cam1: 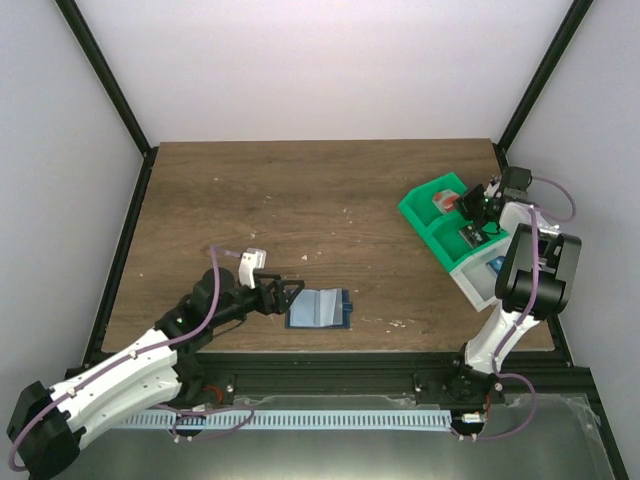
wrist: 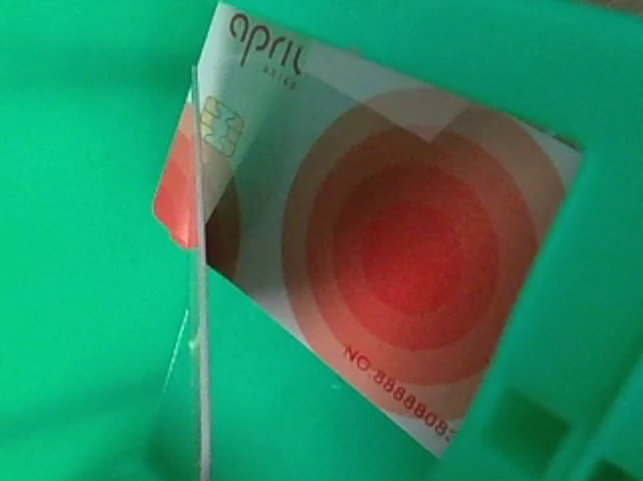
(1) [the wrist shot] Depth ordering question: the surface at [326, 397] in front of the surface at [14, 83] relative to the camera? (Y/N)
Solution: N
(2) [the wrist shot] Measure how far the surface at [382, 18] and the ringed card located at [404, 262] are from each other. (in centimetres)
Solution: around 6.3 cm
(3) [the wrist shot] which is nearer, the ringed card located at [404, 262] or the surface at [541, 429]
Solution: the surface at [541, 429]
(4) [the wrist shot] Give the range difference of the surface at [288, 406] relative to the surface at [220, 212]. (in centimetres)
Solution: around 3.5 cm
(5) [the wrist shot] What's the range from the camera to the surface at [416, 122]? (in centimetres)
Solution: around 12.7 cm
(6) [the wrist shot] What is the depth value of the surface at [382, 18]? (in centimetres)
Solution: around 7.7 cm
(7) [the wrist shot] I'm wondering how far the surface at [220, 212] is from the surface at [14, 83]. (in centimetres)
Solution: around 4.7 cm
